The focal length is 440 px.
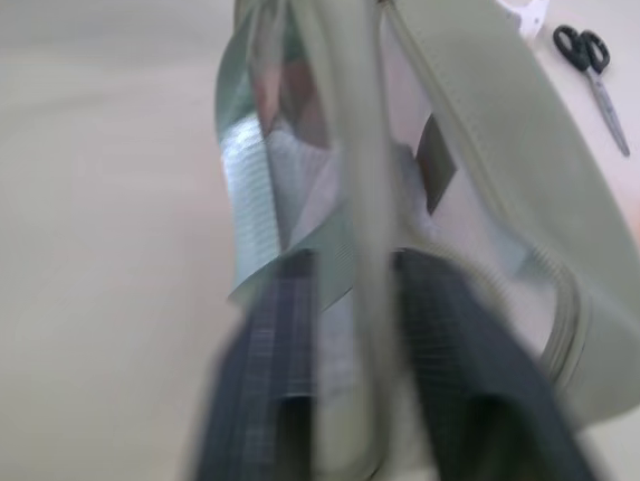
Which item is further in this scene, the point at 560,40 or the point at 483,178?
the point at 560,40

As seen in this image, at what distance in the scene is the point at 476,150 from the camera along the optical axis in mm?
113

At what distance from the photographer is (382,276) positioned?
8.8 cm

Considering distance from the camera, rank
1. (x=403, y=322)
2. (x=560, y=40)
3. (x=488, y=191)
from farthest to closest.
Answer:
(x=560, y=40) > (x=488, y=191) > (x=403, y=322)

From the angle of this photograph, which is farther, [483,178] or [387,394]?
[483,178]

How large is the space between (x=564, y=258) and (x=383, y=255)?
4.7 cm

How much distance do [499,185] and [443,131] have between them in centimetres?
2.1

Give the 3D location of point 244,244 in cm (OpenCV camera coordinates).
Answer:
(-3.4, 0.2, 20.0)

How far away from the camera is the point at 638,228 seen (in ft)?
1.163

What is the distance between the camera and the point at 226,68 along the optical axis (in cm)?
20.4

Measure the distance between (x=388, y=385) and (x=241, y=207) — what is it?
0.135 meters

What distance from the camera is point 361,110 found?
0.331 feet

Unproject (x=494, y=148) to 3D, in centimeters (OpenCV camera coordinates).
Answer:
(4.5, -2.4, 11.4)

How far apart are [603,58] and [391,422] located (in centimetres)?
52.8

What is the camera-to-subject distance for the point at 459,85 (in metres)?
0.118

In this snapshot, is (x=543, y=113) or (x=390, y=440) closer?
(x=390, y=440)

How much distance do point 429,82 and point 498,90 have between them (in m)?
0.020

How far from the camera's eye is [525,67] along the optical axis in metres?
0.125

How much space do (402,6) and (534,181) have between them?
0.059 m

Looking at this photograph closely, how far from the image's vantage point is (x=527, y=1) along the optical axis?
488 mm

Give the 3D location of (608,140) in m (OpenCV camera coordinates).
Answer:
(0.263, -0.091, 0.406)

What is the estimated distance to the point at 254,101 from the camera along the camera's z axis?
0.615 ft

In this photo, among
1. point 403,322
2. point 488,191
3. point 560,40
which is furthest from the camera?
point 560,40
